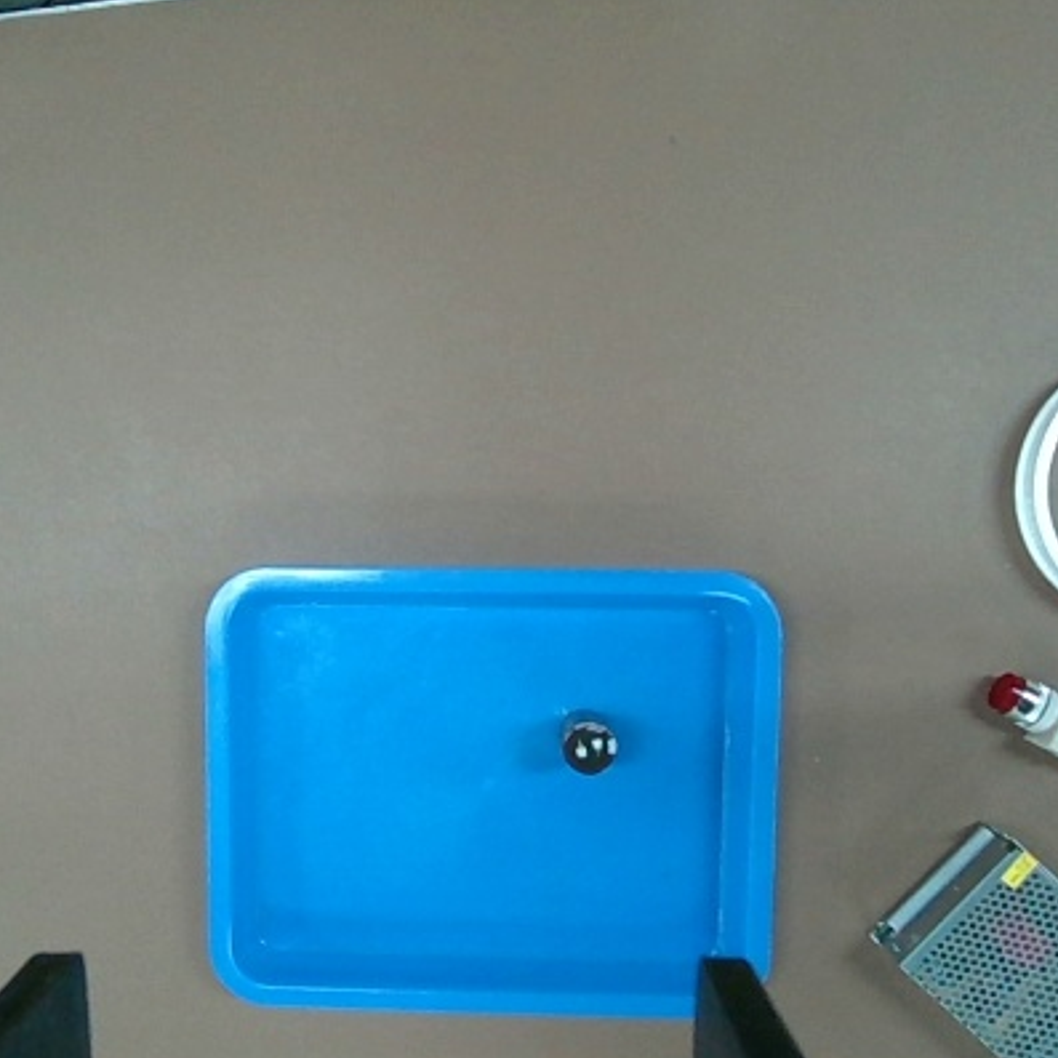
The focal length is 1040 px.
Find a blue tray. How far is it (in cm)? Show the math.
Position in the image: (414, 854)
Edge pixels: (209, 794), (774, 794)
Size in pixels = 774 − 209 = 565 px
Real size ≈ 33.3 cm
Depth = focal length × real size / size in pixels = 1040 × 33.3 / 565 = 61.3 cm
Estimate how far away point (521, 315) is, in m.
0.613
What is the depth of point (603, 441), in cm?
61.6
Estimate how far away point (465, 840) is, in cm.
63.2
